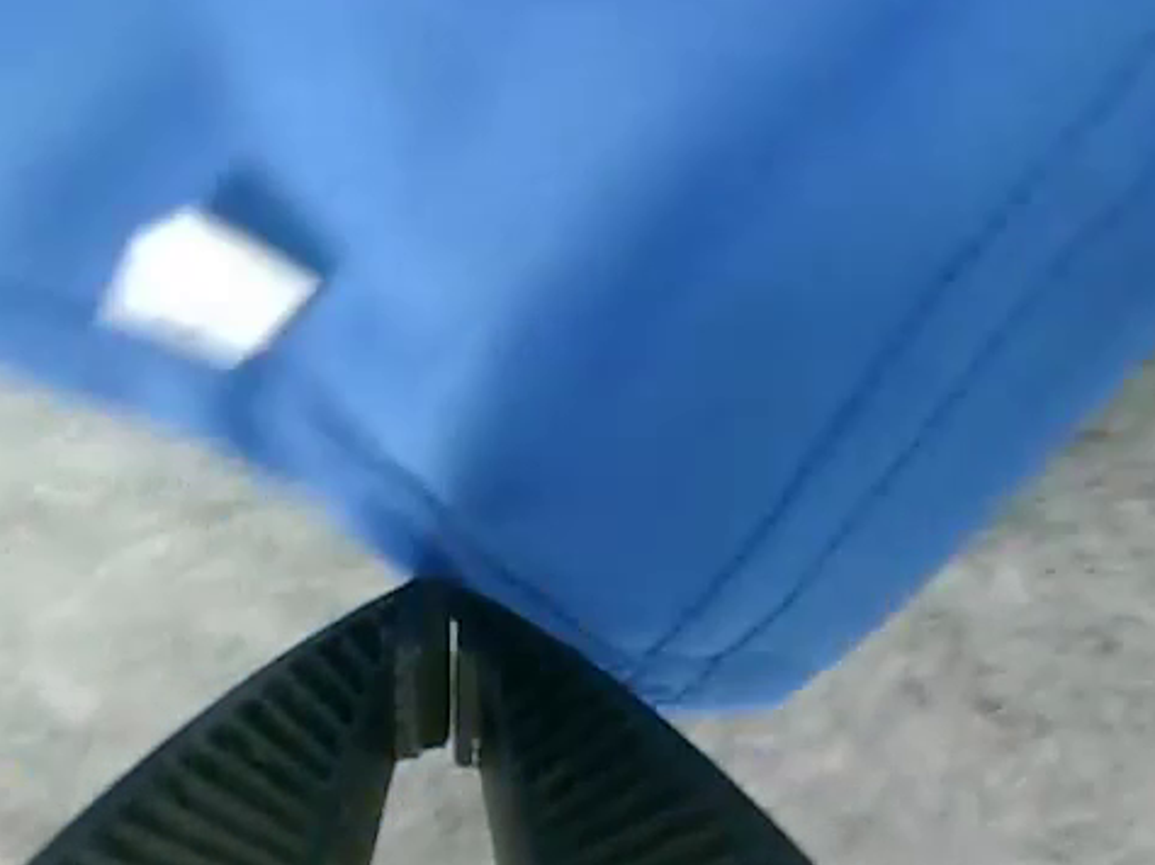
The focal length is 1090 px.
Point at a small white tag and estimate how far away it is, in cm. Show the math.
Position in the image: (205, 290)
Endpoints: (127, 254), (277, 329)
Size in pixels = √((277 - 127)² + (329 - 254)²) = 168 px
Real size ≈ 1.7 cm
Distance from the camera = focal length · real size / size in pixels = 1090 · 1.7 / 168 = 11.0 cm
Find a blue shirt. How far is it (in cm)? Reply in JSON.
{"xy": [648, 195], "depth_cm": 10.4}
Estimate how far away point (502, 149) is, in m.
0.104
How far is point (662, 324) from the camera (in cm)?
11.1
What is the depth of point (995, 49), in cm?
9.6
